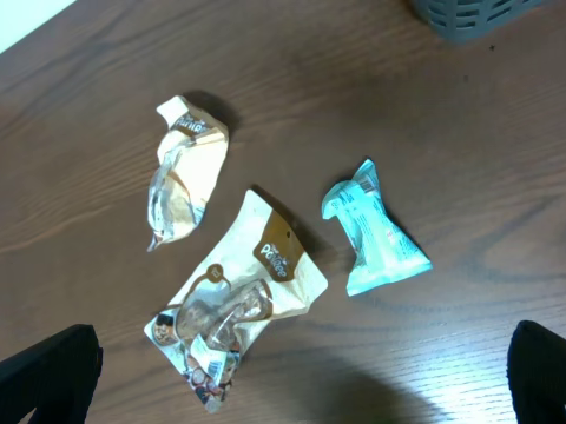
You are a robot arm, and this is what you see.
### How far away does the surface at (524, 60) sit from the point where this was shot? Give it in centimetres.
about 38.0 cm

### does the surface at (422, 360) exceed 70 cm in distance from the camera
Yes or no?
no

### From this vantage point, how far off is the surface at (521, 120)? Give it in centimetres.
about 37.6 cm

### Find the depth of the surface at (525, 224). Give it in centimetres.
about 36.7 cm

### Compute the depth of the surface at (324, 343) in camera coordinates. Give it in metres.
about 0.423 m

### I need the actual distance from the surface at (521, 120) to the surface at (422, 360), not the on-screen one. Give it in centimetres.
about 25.9 cm

